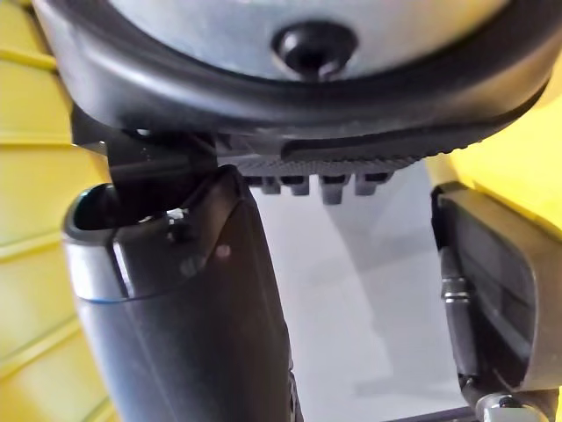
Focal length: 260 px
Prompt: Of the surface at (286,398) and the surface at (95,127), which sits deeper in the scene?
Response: The surface at (286,398).

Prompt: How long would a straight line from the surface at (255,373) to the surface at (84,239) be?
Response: 5.5 cm.

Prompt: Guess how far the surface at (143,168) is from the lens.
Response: 6.5 cm.

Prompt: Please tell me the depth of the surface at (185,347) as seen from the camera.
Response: 6.3 cm.

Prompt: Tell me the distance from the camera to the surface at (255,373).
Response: 7.4 cm.

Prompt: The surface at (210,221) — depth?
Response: 6.3 cm.

